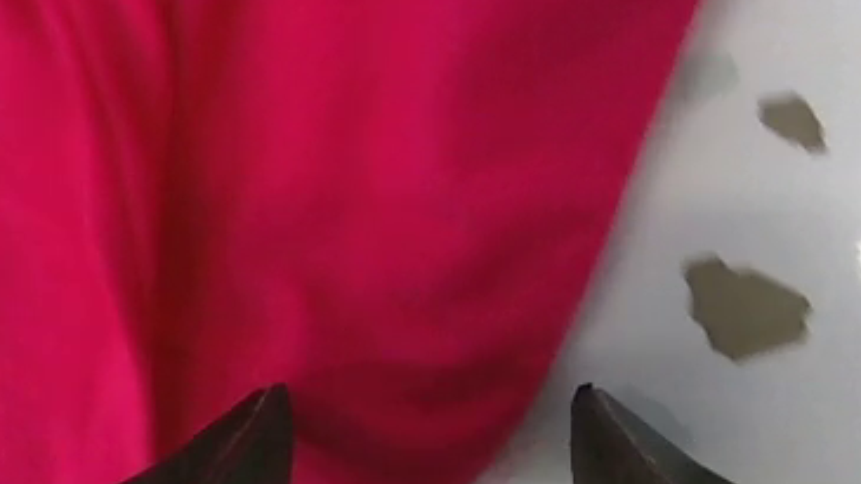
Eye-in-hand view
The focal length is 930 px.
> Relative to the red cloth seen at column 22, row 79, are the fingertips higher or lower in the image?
Lower
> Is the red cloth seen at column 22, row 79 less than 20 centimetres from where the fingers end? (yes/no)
Yes
